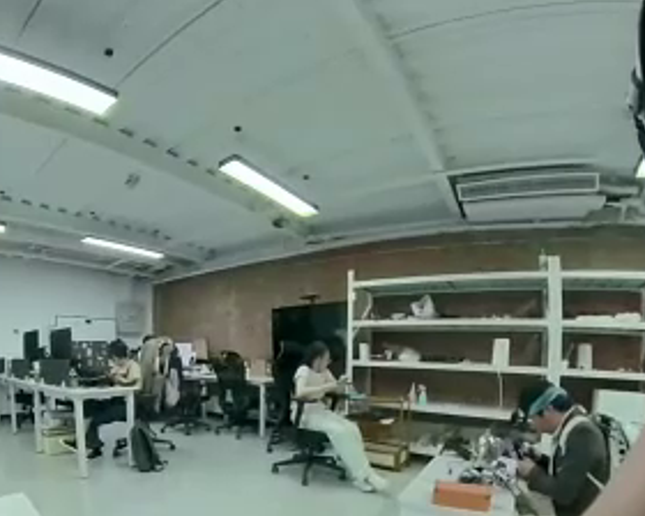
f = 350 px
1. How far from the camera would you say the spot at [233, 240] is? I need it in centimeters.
532 cm
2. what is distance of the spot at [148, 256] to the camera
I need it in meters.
4.89 m
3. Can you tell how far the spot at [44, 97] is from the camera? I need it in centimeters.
217 cm
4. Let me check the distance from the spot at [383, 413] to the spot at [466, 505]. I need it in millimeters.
2456 mm
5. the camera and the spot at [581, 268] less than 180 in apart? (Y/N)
Y
